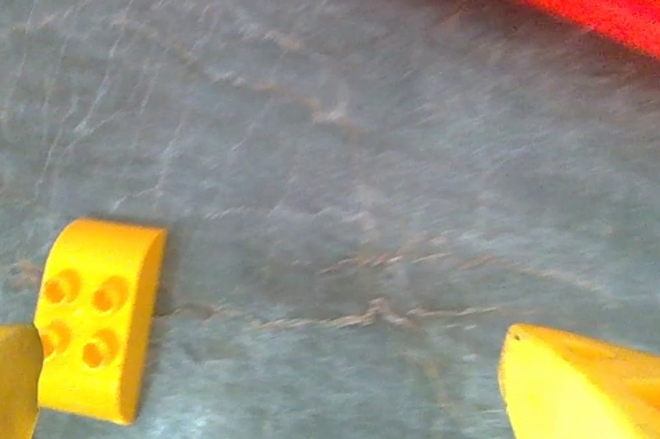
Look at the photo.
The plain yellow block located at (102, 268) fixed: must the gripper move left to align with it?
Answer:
yep
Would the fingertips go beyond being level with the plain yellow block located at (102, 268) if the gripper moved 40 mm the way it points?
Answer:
nope
